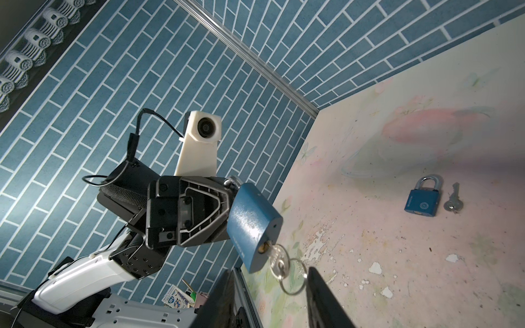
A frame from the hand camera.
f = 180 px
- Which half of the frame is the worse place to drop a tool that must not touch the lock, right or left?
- Right
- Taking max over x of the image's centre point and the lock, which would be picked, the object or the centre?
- The object
